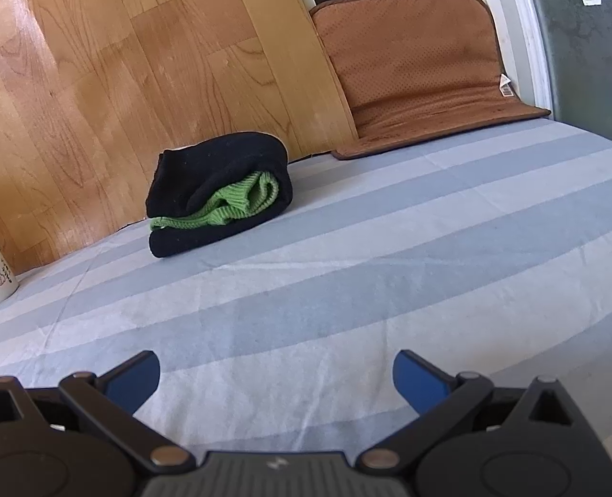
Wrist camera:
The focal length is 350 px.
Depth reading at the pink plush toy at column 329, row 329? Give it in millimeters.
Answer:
I can't answer that: there isn't a pink plush toy in the photo.
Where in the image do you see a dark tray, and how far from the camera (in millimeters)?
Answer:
I can't find the dark tray in this picture.
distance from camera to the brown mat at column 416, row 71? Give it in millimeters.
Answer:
522 millimeters.
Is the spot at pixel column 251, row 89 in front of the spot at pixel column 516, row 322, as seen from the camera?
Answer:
No.
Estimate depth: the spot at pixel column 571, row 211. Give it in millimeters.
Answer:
230 millimeters.
